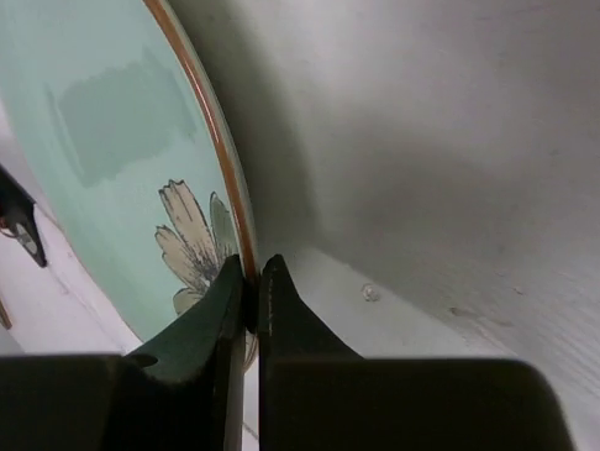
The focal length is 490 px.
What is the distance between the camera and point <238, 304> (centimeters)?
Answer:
10.5 cm
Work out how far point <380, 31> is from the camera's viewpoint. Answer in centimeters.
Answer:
9.6 cm
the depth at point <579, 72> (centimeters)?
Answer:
7.9 cm
